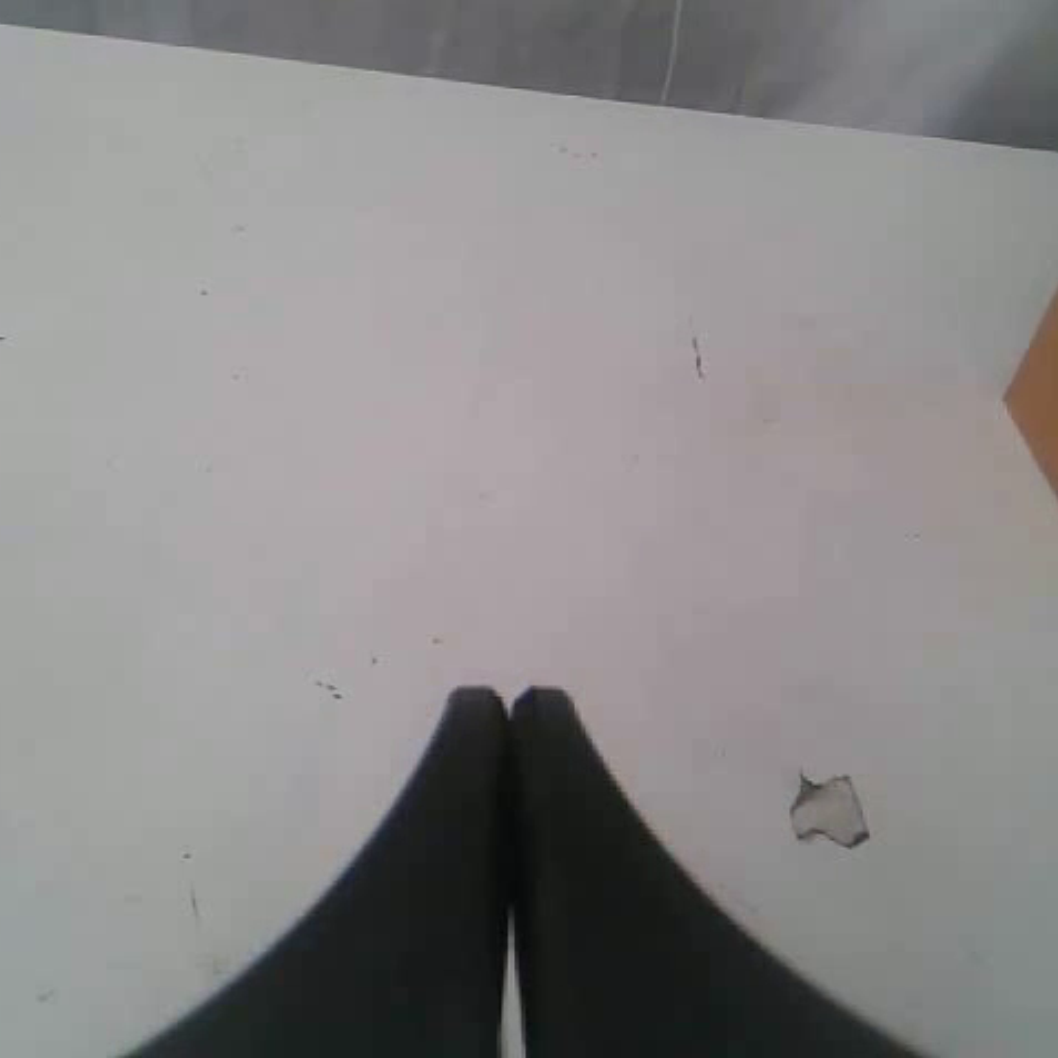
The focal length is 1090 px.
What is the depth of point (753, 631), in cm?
33.4
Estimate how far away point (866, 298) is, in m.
0.50
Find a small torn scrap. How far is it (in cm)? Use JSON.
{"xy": [823, 808], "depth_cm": 28.8}
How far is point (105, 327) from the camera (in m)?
0.43
